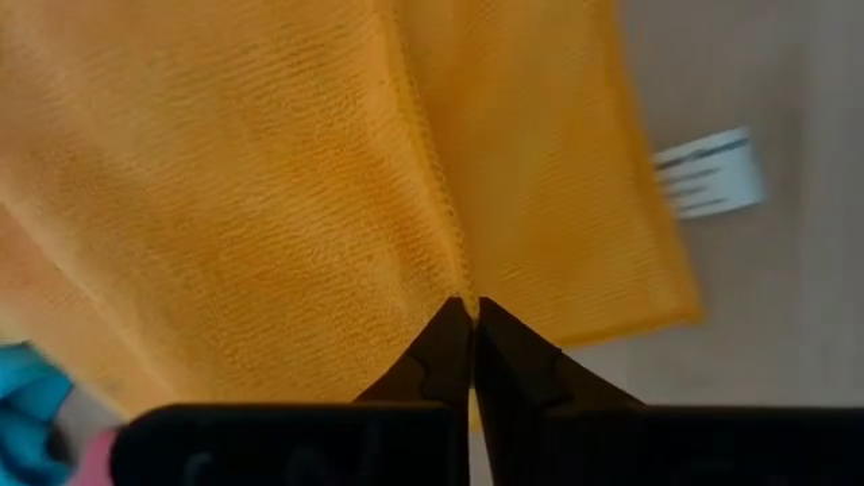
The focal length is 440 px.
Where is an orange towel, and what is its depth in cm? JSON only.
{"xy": [299, 166], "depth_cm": 13.5}
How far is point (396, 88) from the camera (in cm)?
12.8
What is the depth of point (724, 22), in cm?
11.8
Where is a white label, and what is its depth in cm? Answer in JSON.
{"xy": [706, 168], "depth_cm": 12.4}
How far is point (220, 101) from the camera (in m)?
0.133
